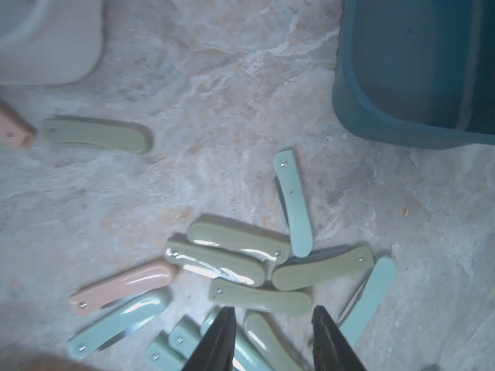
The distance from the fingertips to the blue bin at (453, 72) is 28.1 centimeters.
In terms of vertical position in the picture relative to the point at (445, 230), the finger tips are further down.
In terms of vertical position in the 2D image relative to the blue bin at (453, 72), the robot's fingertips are further down.
